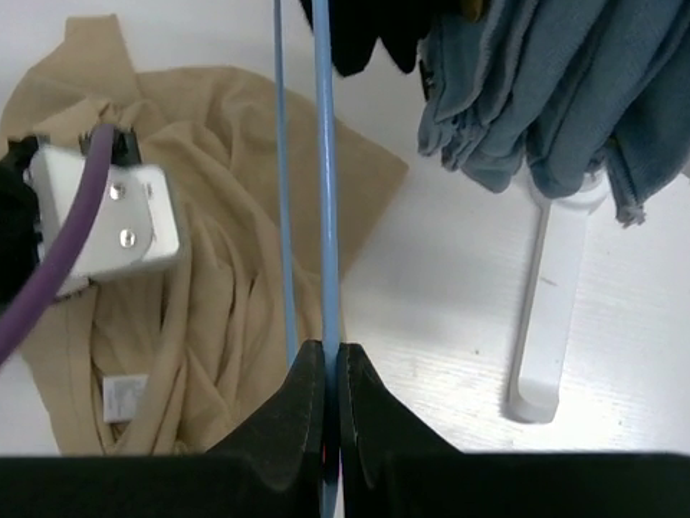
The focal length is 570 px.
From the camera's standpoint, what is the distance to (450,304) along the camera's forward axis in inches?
16.56

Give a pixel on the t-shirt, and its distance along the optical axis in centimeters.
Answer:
[203, 248], 38.8 centimeters

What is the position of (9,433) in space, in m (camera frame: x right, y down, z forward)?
(-0.244, 0.127, 0.403)

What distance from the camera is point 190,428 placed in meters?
0.37

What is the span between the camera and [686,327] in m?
0.41

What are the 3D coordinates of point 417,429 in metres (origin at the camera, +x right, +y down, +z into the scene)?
(0.011, 0.026, 0.087)

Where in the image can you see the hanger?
(325, 133)

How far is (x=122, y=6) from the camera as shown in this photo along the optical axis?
0.51 m

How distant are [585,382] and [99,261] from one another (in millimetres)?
337

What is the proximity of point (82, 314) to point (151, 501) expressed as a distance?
39.4 cm

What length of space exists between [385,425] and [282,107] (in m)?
0.40

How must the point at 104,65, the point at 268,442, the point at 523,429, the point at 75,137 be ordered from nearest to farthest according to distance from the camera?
1. the point at 268,442
2. the point at 523,429
3. the point at 75,137
4. the point at 104,65

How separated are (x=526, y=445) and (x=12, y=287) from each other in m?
0.33

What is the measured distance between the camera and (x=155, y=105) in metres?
0.47

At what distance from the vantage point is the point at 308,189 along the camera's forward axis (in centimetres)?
44.4

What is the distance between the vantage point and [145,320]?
0.39 metres

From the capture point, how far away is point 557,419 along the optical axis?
39.6 cm

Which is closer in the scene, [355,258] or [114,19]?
[355,258]

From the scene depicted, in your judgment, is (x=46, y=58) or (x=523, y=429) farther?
(x=46, y=58)
